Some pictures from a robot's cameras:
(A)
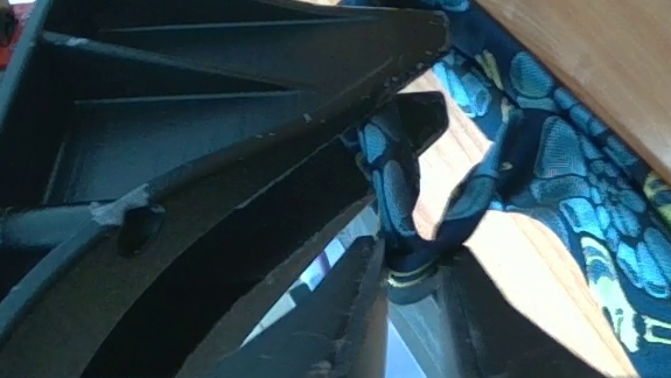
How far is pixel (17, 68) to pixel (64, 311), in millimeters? 48 mm
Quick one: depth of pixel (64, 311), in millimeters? 116 mm
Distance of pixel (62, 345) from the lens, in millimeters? 117 mm
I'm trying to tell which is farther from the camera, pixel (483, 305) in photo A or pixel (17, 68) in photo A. pixel (17, 68) in photo A
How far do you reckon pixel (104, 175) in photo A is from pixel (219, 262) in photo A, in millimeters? 33 mm
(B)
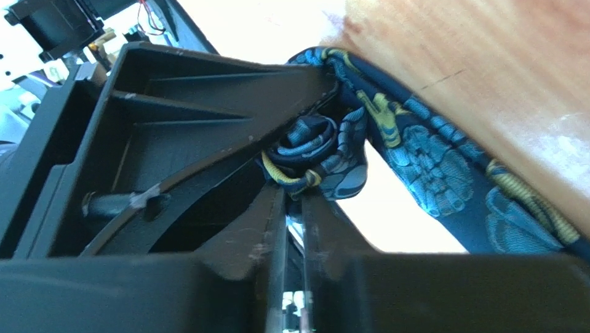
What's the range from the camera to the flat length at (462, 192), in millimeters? 114 mm
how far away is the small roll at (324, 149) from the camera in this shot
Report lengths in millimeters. 133 mm
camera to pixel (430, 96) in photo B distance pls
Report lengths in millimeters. 114 mm
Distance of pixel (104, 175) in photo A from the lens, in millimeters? 138 mm
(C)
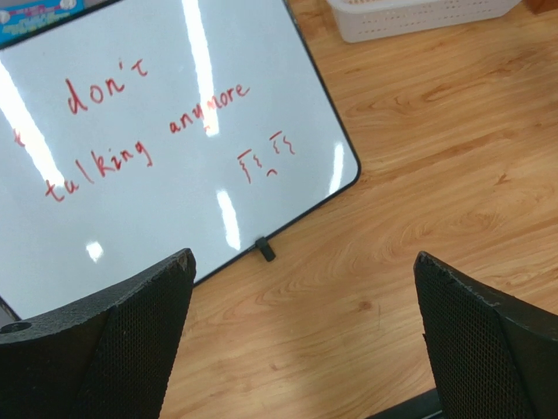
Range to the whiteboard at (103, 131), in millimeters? 396 mm
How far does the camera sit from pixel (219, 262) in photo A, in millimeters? 161 mm
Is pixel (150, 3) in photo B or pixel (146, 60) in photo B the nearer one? pixel (146, 60) in photo B
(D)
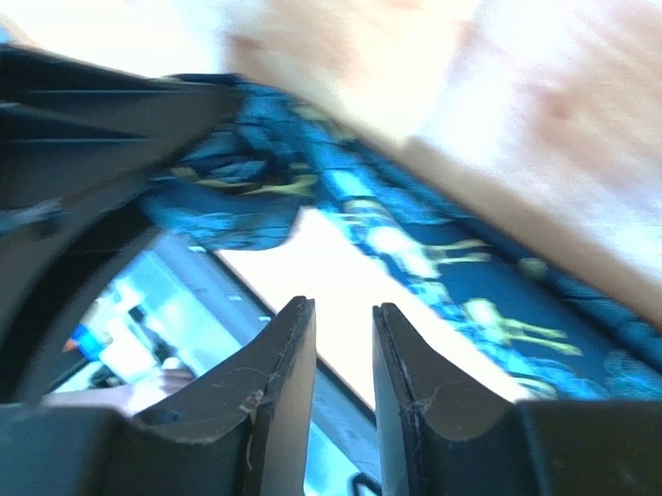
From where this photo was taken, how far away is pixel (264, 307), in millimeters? 380 mm
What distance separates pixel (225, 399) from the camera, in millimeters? 82 mm
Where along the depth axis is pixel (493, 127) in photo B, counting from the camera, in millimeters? 98 mm
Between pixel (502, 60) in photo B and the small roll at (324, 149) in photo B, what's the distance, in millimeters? 64 mm
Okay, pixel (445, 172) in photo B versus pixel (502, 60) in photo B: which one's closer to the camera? pixel (502, 60) in photo B
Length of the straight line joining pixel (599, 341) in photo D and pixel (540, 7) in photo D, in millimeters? 75 mm
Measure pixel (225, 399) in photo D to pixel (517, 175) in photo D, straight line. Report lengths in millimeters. 85 mm
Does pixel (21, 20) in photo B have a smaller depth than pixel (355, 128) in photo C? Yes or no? yes
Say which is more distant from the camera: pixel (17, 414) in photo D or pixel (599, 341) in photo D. pixel (599, 341) in photo D
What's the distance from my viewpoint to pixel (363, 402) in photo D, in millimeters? 347 mm
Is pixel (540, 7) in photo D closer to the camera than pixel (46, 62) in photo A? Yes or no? yes
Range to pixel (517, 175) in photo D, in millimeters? 130 mm
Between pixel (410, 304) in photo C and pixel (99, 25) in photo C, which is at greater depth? pixel (410, 304) in photo C
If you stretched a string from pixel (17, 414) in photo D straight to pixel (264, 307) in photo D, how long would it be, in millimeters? 347 mm
